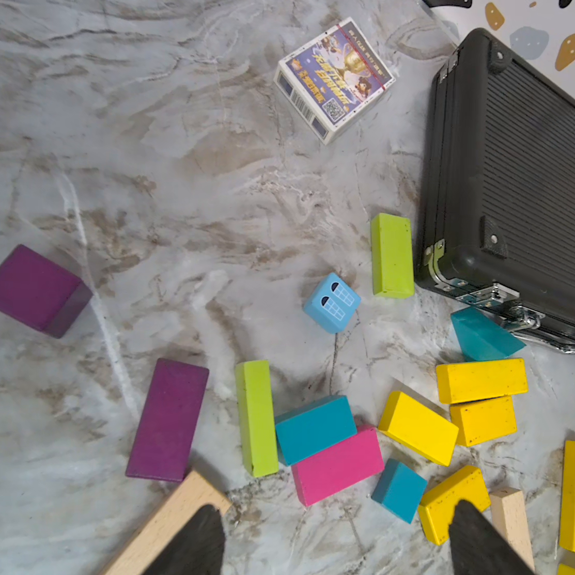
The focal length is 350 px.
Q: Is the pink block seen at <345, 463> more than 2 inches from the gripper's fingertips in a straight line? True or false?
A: True
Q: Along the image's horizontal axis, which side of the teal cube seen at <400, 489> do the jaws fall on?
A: left
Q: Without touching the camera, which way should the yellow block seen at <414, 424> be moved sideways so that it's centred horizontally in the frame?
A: left
